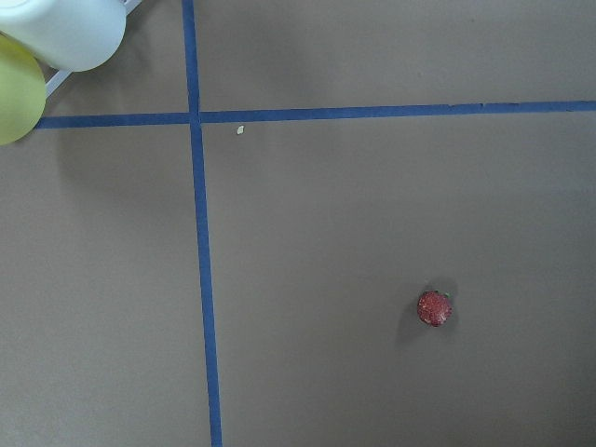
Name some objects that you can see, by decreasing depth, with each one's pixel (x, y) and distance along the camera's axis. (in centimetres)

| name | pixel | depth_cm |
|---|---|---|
| red strawberry | [434, 307] | 38.2 |
| yellow-green cup | [22, 94] | 26.8 |
| white cup | [72, 35] | 25.5 |

